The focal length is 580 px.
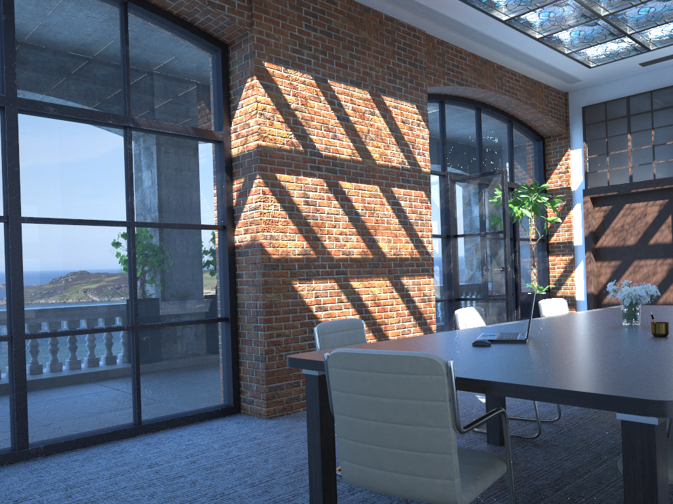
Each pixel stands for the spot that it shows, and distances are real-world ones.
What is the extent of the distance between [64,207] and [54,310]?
0.77 metres

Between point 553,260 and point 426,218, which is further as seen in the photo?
point 553,260

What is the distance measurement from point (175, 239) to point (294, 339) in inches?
53.2

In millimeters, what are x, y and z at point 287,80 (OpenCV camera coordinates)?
(-442, -1761, 5257)

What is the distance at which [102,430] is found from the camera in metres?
4.51

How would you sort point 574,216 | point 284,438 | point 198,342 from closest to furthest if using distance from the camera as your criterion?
point 284,438, point 198,342, point 574,216

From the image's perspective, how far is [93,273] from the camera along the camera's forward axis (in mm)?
4496

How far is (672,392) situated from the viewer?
1.79 metres

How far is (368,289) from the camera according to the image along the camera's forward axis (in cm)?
591

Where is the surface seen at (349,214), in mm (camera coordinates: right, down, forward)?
(133, -597, 5761)

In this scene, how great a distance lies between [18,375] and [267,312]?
193 centimetres

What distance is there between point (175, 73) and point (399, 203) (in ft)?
8.59

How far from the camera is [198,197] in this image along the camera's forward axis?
5.15m

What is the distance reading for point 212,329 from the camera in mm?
5206

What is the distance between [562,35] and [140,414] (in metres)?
6.31

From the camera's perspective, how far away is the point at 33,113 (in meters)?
4.23

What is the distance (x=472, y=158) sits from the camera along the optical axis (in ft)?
26.7

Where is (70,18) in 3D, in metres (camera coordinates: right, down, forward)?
(-2.02, -1.96, 4.43)

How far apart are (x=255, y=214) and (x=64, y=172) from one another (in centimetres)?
152

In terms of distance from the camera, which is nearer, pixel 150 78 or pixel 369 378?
pixel 369 378

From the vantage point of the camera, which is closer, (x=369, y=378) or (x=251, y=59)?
(x=369, y=378)

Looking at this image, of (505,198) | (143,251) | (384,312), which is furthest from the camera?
(505,198)

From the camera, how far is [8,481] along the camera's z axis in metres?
3.63
